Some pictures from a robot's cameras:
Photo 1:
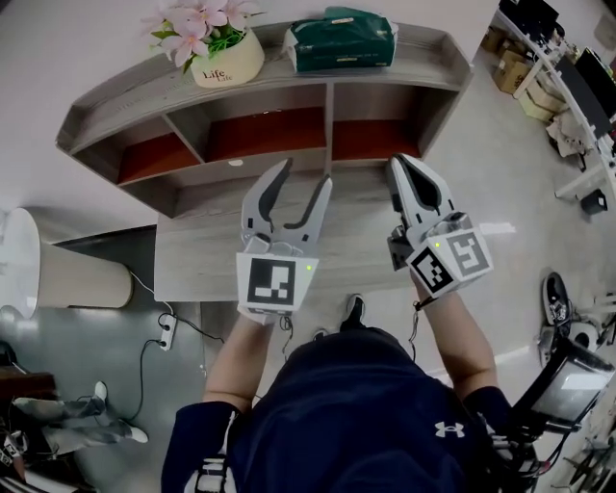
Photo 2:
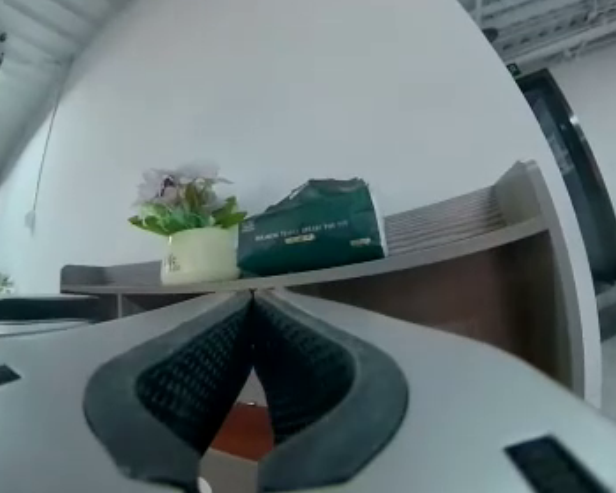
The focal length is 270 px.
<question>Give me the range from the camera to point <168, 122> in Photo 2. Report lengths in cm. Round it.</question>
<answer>57</answer>
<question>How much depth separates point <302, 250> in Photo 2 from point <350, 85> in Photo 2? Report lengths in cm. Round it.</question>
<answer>10</answer>
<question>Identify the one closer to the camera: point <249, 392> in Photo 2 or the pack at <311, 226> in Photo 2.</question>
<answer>pack at <311, 226> in Photo 2</answer>
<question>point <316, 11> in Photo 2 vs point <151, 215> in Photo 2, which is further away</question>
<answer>point <316, 11> in Photo 2</answer>
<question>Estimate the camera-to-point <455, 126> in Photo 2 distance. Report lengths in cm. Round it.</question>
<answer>33</answer>
